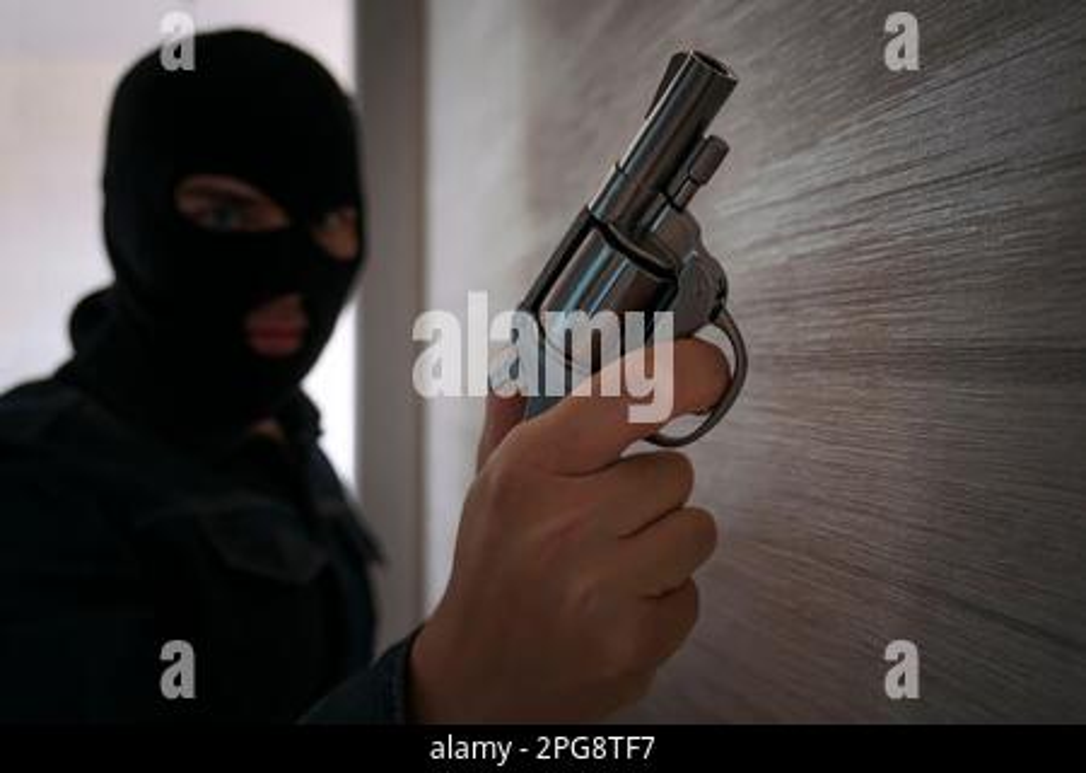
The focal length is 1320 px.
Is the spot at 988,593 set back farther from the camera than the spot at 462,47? no
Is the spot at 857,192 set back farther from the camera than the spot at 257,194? no
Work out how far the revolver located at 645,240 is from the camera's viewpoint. around 41.1cm
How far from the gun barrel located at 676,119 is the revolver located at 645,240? around 3.9cm
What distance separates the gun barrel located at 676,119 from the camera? around 39.4cm
